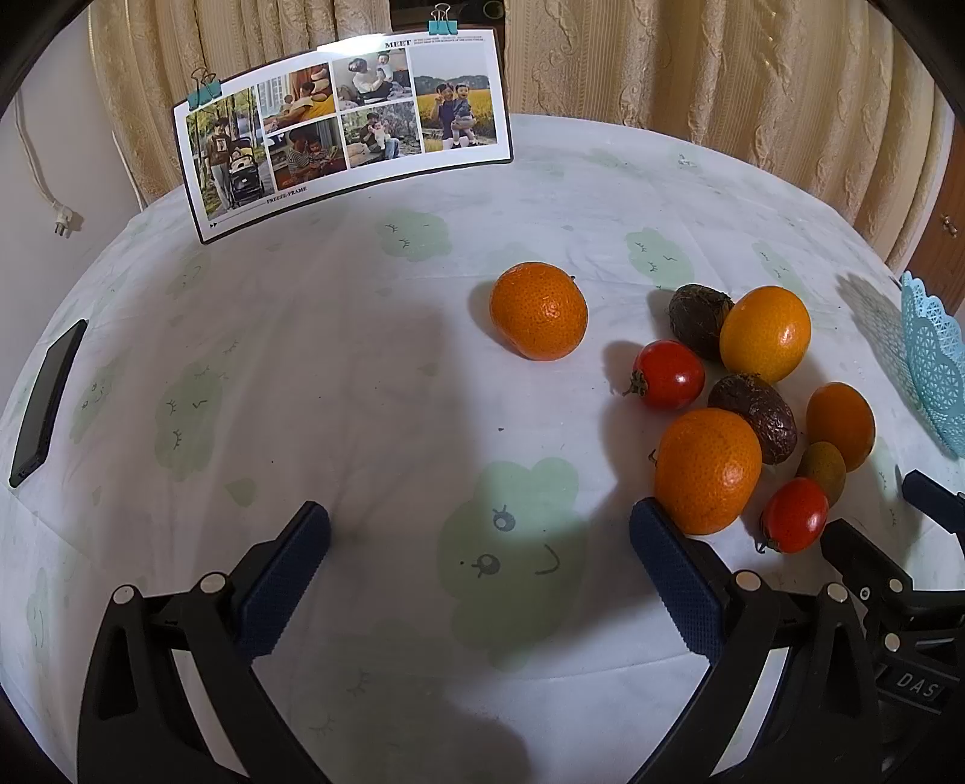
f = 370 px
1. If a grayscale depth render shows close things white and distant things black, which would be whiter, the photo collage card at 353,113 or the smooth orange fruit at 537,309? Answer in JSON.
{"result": "the smooth orange fruit"}
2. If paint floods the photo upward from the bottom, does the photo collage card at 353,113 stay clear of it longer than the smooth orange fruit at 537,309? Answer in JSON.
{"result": "yes"}
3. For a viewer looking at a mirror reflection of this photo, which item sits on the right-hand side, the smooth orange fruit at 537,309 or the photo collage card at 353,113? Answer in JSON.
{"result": "the photo collage card"}
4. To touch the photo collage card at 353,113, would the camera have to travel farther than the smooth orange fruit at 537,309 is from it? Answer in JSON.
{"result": "yes"}
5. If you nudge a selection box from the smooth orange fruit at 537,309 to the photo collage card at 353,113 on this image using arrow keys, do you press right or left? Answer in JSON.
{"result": "left"}
